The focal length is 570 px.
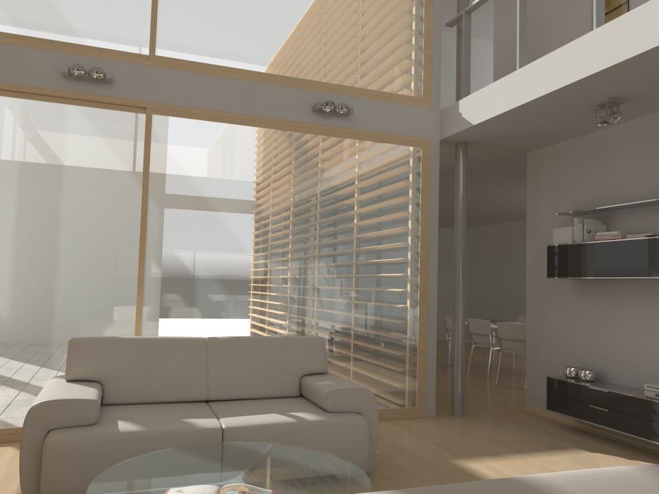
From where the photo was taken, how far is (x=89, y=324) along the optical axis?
14.7ft

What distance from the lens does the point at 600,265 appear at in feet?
15.4

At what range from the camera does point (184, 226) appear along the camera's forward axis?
476cm

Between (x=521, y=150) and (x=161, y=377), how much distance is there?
14.0 feet

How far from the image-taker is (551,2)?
19.2 feet

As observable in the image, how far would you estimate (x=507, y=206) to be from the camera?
10046 millimetres

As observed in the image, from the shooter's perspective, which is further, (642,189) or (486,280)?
(486,280)

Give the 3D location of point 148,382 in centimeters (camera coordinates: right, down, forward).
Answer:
(-118, 88, 372)

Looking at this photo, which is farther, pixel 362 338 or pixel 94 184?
pixel 362 338

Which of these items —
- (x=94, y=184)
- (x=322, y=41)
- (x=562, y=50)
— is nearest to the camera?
(x=562, y=50)

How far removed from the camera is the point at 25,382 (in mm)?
4309

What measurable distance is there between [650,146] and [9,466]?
17.4ft

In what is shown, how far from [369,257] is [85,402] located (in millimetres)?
2888

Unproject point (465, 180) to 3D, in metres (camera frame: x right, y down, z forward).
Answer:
(1.35, -0.66, 5.67)

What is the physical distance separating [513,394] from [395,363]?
86.4 inches

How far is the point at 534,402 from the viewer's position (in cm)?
579

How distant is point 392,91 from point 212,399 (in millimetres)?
3332

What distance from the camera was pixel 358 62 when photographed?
540 centimetres

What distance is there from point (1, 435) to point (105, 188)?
6.58ft

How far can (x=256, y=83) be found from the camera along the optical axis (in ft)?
16.5

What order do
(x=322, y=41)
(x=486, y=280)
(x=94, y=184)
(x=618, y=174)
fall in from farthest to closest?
1. (x=486, y=280)
2. (x=322, y=41)
3. (x=618, y=174)
4. (x=94, y=184)

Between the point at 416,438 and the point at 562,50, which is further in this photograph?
the point at 416,438

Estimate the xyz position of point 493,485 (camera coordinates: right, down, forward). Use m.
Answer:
(0.32, 0.47, 1.12)
